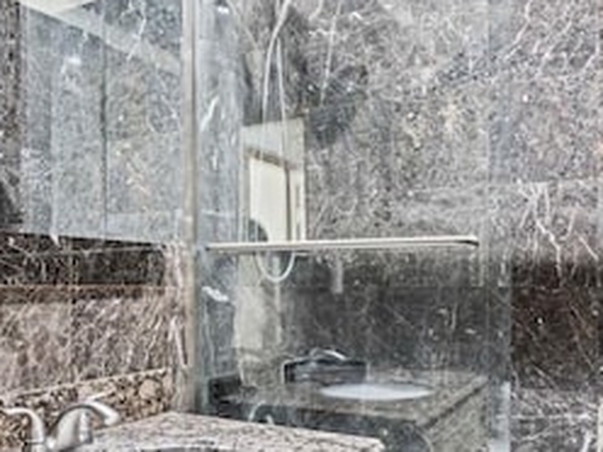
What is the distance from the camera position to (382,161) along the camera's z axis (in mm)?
2023

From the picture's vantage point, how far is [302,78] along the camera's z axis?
6.78ft

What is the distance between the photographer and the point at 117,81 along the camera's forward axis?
1.59 metres

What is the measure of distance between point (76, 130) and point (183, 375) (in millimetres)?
686

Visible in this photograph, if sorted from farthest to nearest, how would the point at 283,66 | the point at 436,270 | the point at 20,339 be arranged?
1. the point at 283,66
2. the point at 436,270
3. the point at 20,339

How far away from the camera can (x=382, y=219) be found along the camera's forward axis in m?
2.01

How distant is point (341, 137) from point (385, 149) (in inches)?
5.3

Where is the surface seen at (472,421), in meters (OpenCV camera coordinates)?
(0.44, 0.51, 1.71)

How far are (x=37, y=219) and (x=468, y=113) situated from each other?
1.20 metres

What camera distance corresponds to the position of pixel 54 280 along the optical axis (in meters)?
1.37

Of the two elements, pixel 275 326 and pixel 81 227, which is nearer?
pixel 81 227

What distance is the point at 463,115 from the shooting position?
195 centimetres

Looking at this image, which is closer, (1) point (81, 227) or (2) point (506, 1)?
(1) point (81, 227)

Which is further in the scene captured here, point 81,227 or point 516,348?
point 516,348

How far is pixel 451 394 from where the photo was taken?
1.75m

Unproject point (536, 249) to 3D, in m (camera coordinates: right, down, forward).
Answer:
(0.75, 0.08, 2.19)

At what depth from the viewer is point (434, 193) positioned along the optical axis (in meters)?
1.98

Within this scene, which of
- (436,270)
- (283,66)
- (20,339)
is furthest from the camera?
(283,66)

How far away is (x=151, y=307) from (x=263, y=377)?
40cm

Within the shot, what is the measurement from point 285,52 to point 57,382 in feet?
3.92

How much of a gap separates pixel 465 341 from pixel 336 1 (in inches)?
42.1

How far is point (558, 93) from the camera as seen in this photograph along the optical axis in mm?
2205

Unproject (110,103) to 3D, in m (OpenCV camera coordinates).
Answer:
(-0.43, -0.27, 1.56)
